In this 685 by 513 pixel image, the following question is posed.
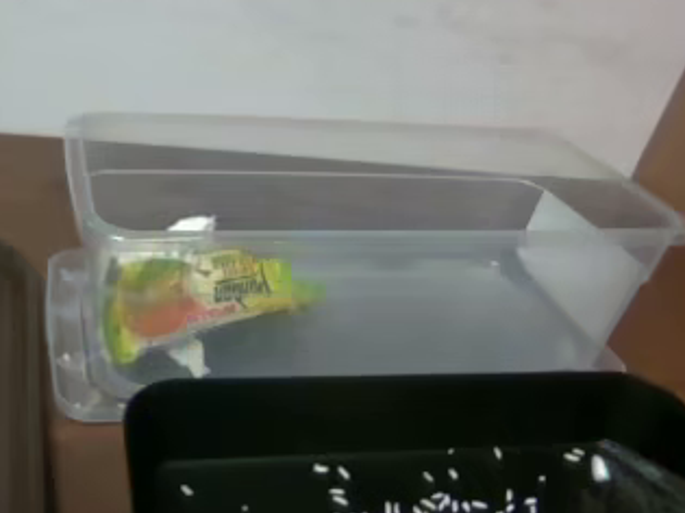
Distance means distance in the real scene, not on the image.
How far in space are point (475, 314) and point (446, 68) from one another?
316 millimetres

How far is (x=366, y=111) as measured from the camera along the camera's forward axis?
25.17 inches

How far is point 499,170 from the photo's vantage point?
0.50 meters

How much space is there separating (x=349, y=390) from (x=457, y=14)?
0.41m

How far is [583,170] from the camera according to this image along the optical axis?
1.518ft

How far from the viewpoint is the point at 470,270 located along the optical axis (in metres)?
0.38

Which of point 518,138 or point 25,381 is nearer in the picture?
point 25,381

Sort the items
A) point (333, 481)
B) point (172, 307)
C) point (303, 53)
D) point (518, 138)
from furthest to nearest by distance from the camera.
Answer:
point (303, 53) > point (518, 138) > point (172, 307) > point (333, 481)

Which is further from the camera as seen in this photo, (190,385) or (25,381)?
(25,381)

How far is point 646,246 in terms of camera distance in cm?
39.8

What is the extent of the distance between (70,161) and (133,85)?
0.27 metres

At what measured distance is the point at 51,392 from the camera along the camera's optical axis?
320mm

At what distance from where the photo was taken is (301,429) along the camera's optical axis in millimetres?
322

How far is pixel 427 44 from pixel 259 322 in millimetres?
362

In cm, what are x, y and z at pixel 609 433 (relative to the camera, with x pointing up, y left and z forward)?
(-9.0, -13.2, 38.6)

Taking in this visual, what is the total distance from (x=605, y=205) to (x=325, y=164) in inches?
6.48

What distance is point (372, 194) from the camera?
0.47 metres

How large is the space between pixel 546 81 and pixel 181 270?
46.2cm

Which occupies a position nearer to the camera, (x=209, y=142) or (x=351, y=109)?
(x=209, y=142)

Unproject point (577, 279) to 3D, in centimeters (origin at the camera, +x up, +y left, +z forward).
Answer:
(-1.2, -12.5, 41.4)

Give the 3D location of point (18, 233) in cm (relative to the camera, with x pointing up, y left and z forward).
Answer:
(1.5, 21.0, 43.1)

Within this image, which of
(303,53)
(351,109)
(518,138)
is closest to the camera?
(518,138)

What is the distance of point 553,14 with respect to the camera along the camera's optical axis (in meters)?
0.64
